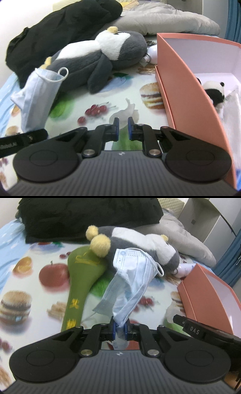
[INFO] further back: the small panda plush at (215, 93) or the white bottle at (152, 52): the white bottle
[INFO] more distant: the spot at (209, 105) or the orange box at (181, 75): the orange box at (181, 75)
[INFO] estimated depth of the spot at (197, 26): 47.4 cm
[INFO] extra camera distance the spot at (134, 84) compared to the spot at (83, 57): 3.8 cm
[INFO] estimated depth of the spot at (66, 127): 21.4 cm
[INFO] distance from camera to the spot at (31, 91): 12.5 cm
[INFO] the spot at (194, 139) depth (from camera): 6.1 cm
